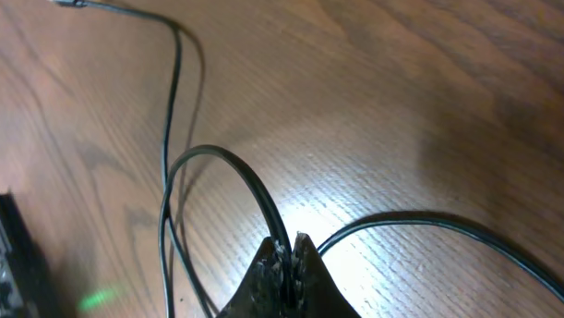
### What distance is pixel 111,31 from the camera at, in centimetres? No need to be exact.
Roughly 28 cm

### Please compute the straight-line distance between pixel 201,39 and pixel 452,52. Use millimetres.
Roughly 167 mm

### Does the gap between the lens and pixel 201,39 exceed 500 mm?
No

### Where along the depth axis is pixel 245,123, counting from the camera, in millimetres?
Roughly 200 mm

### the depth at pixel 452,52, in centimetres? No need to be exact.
Roughly 14 cm

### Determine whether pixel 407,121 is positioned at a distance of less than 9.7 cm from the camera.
No

